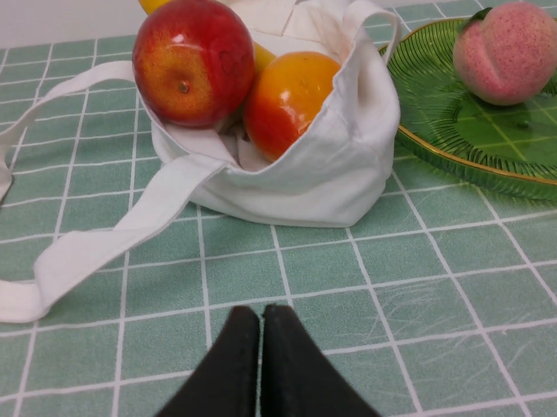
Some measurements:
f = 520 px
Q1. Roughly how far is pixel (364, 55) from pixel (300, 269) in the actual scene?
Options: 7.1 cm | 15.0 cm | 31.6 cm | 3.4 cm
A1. 15.0 cm

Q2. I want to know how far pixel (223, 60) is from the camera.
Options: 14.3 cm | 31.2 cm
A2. 31.2 cm

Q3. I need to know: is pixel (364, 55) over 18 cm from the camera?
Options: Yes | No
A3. Yes

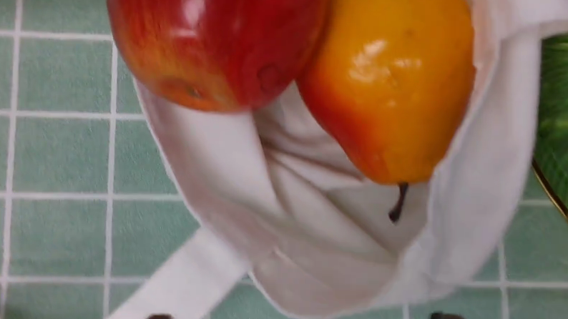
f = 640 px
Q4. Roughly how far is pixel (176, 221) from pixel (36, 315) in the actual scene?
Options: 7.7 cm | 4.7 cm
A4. 7.7 cm

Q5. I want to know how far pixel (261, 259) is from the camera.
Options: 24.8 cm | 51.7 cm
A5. 24.8 cm

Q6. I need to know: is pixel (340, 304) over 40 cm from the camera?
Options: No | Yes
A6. No

